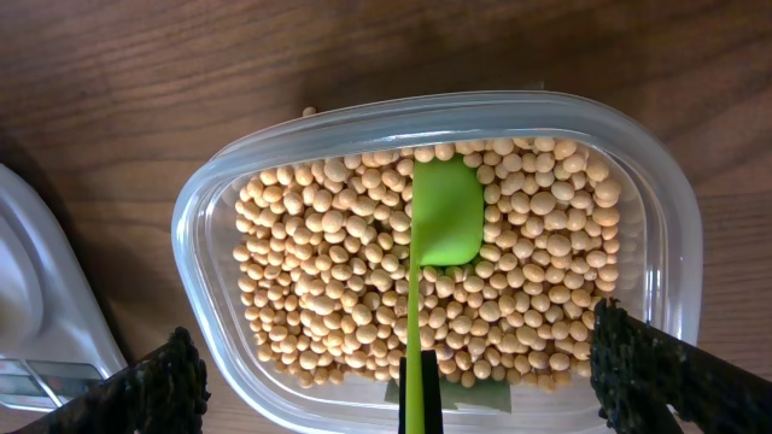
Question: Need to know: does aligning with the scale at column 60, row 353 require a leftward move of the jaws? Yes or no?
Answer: Yes

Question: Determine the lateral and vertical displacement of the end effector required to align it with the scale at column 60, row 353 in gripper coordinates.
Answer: Left by 225 millimetres / down by 129 millimetres

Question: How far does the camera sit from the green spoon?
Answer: 132 millimetres

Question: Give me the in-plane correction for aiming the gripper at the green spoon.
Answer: Right by 22 millimetres / up by 9 millimetres

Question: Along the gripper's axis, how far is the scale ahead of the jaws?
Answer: 132 millimetres

